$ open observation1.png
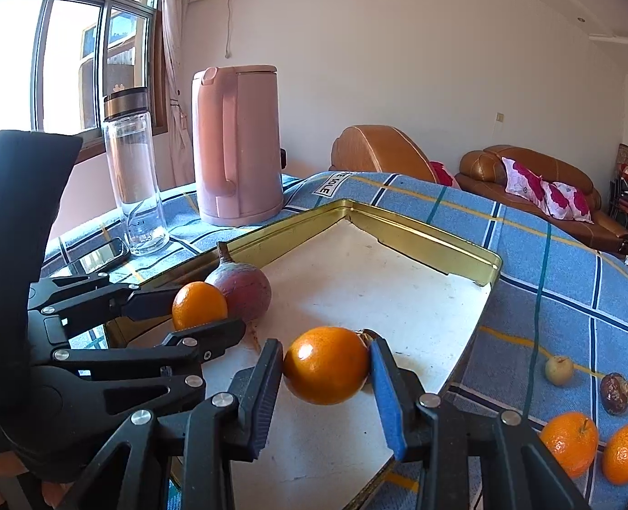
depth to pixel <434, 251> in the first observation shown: 0.3 m.
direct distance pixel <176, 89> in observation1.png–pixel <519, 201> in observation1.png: 2.8 m.
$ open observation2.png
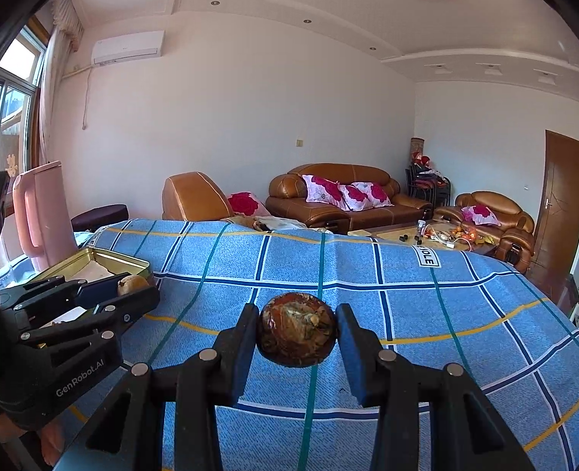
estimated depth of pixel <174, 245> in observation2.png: 0.3 m.
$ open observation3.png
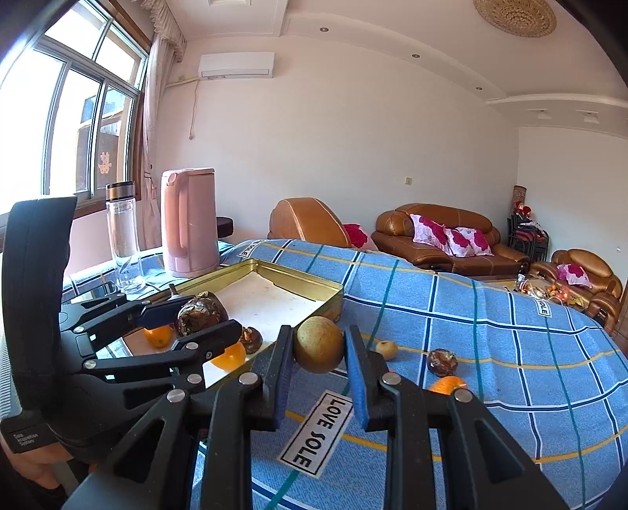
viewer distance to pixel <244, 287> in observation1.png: 0.2 m.
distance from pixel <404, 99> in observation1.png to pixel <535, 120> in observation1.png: 1.5 m.
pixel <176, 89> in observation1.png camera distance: 1.8 m.
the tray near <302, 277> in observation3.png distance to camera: 0.4 m.
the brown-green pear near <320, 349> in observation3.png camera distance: 0.1 m.
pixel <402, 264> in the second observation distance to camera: 0.3 m.
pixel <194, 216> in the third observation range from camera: 0.4 m.
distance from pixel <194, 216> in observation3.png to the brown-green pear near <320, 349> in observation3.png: 0.4 m.
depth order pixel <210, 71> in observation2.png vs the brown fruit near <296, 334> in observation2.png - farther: Pixel <210, 71> in observation2.png.
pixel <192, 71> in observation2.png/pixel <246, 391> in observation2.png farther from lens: Pixel <192, 71> in observation2.png.
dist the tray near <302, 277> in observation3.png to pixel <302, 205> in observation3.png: 1.2 m.
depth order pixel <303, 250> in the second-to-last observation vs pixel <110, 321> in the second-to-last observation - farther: Pixel <303, 250> in the second-to-last observation.
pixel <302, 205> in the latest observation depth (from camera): 1.5 m.
